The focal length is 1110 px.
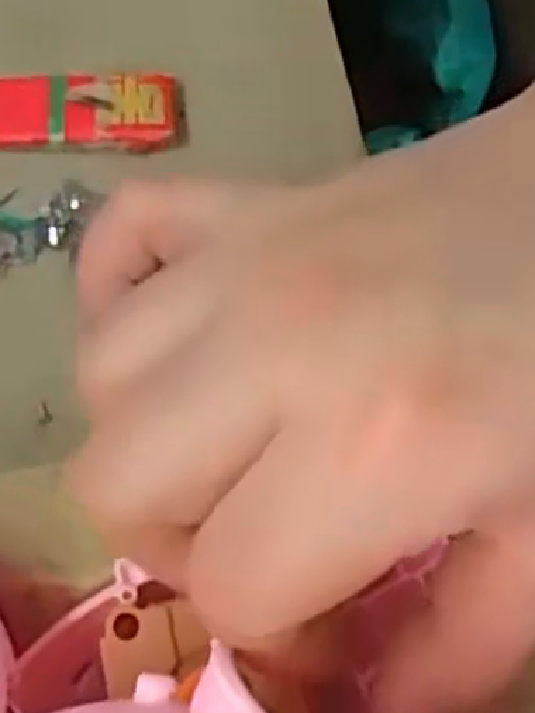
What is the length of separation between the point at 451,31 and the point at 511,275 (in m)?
0.63

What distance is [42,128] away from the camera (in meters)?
0.30

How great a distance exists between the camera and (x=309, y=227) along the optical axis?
172 millimetres

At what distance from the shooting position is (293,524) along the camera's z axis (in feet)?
0.51

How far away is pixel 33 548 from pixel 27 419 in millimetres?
65

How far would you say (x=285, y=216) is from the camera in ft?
0.58

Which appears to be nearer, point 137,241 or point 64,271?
point 137,241

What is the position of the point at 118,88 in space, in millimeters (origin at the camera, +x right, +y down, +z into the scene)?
(-41, -74, 301)

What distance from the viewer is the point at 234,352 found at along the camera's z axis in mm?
163

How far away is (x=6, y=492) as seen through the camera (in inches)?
8.56

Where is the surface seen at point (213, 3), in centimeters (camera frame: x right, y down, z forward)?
(-1.6, -10.4, 32.4)

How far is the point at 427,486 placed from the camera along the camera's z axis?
0.498 feet

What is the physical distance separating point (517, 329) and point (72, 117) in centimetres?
18.1

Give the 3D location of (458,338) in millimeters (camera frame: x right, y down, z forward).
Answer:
(25, -2, 151)

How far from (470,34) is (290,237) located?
24.60 inches

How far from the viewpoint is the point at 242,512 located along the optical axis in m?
0.16

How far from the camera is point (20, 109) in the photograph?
0.985ft

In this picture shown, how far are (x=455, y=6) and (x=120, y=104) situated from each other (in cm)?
51.8
